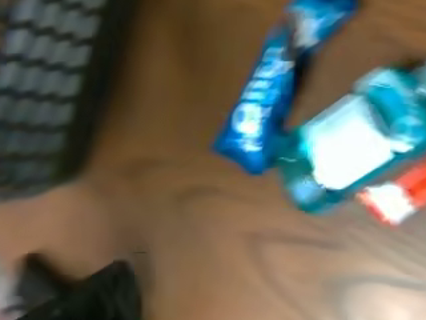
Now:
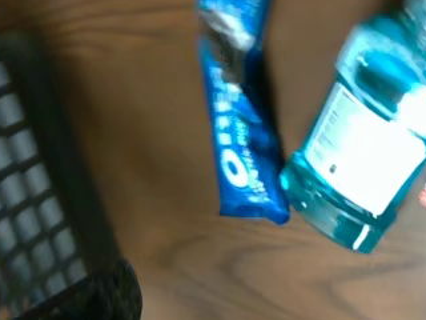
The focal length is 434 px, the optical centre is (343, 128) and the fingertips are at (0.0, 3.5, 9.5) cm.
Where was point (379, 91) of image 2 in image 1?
[377, 110]
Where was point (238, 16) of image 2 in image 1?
[312, 25]
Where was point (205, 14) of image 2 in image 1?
[293, 13]
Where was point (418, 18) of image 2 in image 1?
[420, 80]
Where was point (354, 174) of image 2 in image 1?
[332, 156]
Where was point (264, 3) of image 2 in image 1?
[333, 26]
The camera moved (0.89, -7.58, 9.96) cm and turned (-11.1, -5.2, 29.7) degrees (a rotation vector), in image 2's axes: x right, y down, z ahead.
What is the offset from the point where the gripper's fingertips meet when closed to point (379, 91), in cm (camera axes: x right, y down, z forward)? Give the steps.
Same point in image 1: (377, 110)
Lens distortion: small
With the camera's turn undone = (377, 110) rotated by (11.1, 5.2, -29.7) degrees = (381, 2)
Parallax in y = 2 - 91 = -89 px
Pixels from centre = 2 - 128 = -126 px
Depth = (focal length * move down - pixels from centre * move ahead) / parallax = (434 * (-7.58) - (-126) * 9.96) / (-89) = (-3289.72 - (-1254.96)) / (-89) = -2034.76 / (-89) = 22.9 cm
Right of the camera = (x - centre x) * depth / focal length = (379 - 343) * 22.9 / 434 = 1.9 cm
Down from the camera = (y - centre y) * depth / focal length = (91 - 128) * 22.9 / 434 = -2.0 cm
From the fingertips = (right, down, depth) - fingertips = (1.9, -2.0, 22.9) - (0.0, 3.5, 9.5) = (1.9, -5.5, 13.4) cm
If I closed now, would that point be between the fingertips? no
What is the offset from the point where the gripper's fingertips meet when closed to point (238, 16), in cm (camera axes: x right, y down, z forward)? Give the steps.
Same point in image 1: (312, 25)
Lens distortion: small
With the camera's turn undone = (312, 25) rotated by (11.1, 5.2, -29.7) degrees = (277, -43)
Parallax in y = -43 - 16 = -59 px
Pixels from centre = -43 - 128 = -171 px
Depth = (focal length * move down - pixels from centre * move ahead) / parallax = (434 * (-7.58) - (-171) * 9.96) / (-59) = (-3289.72 - (-1703.16)) / (-59) = -1586.56 / (-59) = 26.9 cm
Right of the camera = (x - centre x) * depth / focal length = (238 - 343) * 26.9 / 434 = -6.5 cm
Down from the camera = (y - centre y) * depth / focal length = (16 - 128) * 26.9 / 434 = -6.9 cm
From the fingertips = (right, down, depth) - fingertips = (-6.5, -6.9, 26.9) - (0.0, 3.5, 9.5) = (-6.5, -10.4, 17.4) cm
If I closed now, would that point be between the fingertips? no
